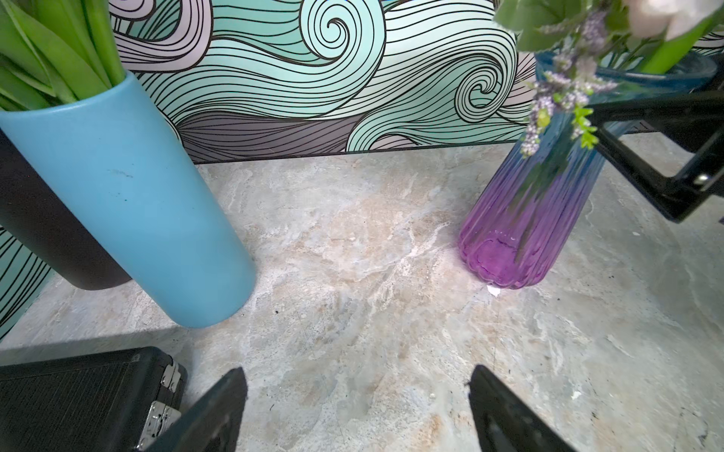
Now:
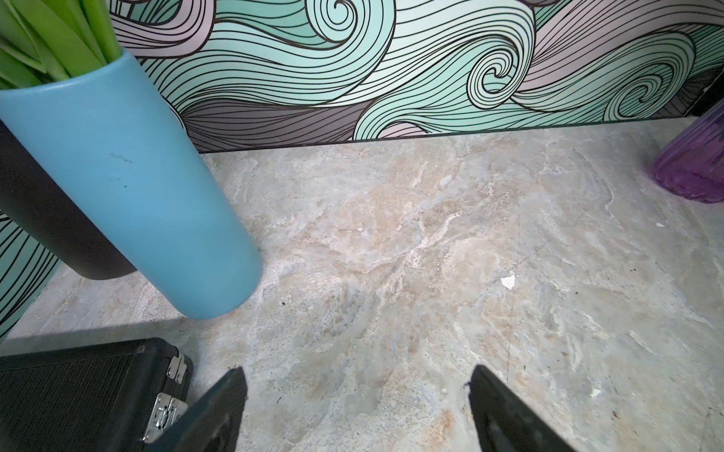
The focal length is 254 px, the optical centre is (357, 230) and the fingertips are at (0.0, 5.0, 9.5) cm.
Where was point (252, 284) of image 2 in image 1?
[245, 293]
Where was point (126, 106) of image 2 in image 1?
[129, 126]
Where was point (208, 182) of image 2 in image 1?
[204, 194]
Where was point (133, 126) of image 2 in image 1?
[135, 143]
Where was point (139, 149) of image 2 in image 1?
[140, 165]
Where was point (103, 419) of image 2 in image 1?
[98, 426]
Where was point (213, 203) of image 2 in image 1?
[207, 215]
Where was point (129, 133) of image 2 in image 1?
[131, 150]
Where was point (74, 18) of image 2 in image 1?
[83, 47]
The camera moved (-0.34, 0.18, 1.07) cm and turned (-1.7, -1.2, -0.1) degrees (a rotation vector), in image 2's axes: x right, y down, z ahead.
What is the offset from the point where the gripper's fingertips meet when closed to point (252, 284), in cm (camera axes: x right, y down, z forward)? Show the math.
Match in image 1: (245, 293)
Lens distortion: small
Without the rotation = (245, 293) rotated by (1.7, 1.2, 0.1) degrees = (252, 284)
Disparity in x = 252 − 252 = 0 px, too small to triangulate
Estimated depth ≈ 28.9 cm
Right of the camera ≈ -12.0 cm
Down from the camera ≈ 5.8 cm
Offset = (right, down, depth) − fingertips = (-12.0, 5.8, 28.9) − (0.0, 5.0, 9.5) = (-12.0, 0.8, 19.4) cm
Between the fingers? no
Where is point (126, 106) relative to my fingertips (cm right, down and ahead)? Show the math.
Match in image 1: (129, 126)
Lens distortion: small, but non-square pixels can throw off triangulation
Estimated depth ≈ 14.6 cm
Right of the camera ≈ -13.3 cm
Down from the camera ≈ -6.7 cm
Offset = (right, down, depth) − fingertips = (-13.3, -6.7, 14.6) − (0.0, 5.0, 9.5) = (-13.3, -11.7, 5.1) cm
Between the fingers? no
